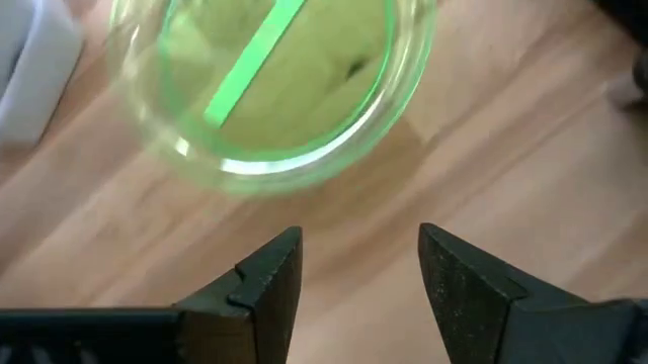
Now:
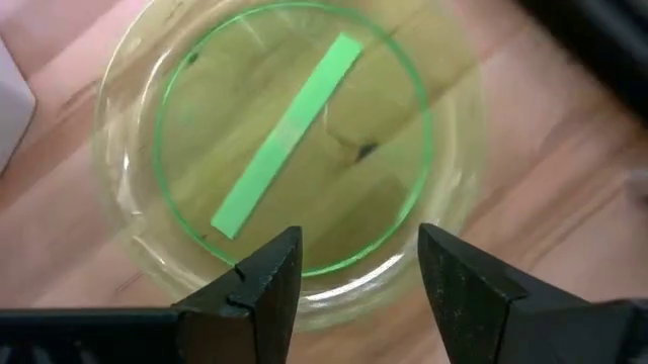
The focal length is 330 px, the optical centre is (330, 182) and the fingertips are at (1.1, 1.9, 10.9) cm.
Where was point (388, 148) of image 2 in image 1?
[374, 64]
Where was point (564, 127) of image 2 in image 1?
[544, 41]
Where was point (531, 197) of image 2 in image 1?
[507, 110]
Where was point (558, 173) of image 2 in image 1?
[536, 86]
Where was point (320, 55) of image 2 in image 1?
out of view
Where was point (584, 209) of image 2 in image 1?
[562, 119]
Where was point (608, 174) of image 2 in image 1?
[587, 85]
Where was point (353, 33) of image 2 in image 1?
out of view
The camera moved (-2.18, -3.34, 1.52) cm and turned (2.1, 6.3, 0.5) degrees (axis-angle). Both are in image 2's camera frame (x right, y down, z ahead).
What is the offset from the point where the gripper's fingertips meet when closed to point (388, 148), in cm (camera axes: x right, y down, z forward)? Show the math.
In image 1: (374, 64)
Lens distortion: small
Corrected for the turn = (374, 64) rotated by (-2.1, -6.3, -0.5) degrees = (336, 78)
Disparity in y = 78 - 148 = -70 px
Pixels from centre = 78 - 182 = -104 px
Depth = (focal length * move down - pixels from centre * move ahead) / disparity = (330 * (-3.34) - (-104) * 1.52) / (-70) = (-1102.2 - (-158.08)) / (-70) = -944.12 / (-70) = 13.5 cm
Right of the camera = (x - centre x) * depth / focal length = (388 - 330) * 13.5 / 330 = 2.4 cm
Down from the camera = (y - centre y) * depth / focal length = (148 - 182) * 13.5 / 330 = -1.4 cm
From the fingertips = (right, down, depth) - fingertips = (2.4, -1.4, 13.5) - (1.1, 1.9, 10.9) = (1.3, -3.3, 2.6) cm
Would closing now pinch that exact spot? no
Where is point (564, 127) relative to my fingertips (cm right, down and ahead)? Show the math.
In image 1: (544, 41)
Lens distortion: small
Corrected for the turn = (544, 41) rotated by (-2.1, -6.3, -0.5) degrees = (492, 62)
Disparity in x = 492 - 564 = -72 px
Pixels from centre = 492 - 330 = 162 px
Depth = (focal length * move right - pixels from centre * move ahead) / disparity = (330 * (-2.18) - 162 * 1.52) / (-72) = (-719.4 - 246.24) / (-72) = -965.64 / (-72) = 13.4 cm
Right of the camera = (x - centre x) * depth / focal length = (564 - 330) * 13.4 / 330 = 9.5 cm
Down from the camera = (y - centre y) * depth / focal length = (127 - 182) * 13.4 / 330 = -2.2 cm
From the fingertips = (right, down, depth) - fingertips = (9.5, -2.2, 13.4) - (1.1, 1.9, 10.9) = (8.4, -4.1, 2.5) cm
Would closing now pinch that exact spot? no
